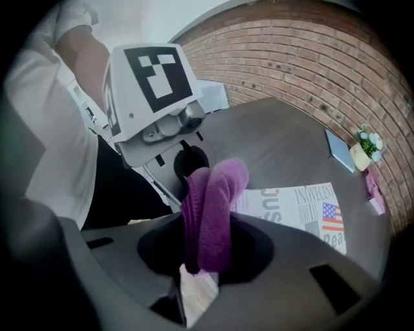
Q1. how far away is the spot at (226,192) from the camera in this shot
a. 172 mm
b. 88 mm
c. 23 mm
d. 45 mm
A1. b

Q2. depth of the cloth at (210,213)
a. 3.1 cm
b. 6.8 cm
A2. b

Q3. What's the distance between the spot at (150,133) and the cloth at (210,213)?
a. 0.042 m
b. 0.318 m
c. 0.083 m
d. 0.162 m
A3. c

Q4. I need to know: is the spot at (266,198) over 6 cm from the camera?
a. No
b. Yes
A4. b

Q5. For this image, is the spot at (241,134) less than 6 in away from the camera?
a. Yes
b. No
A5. b

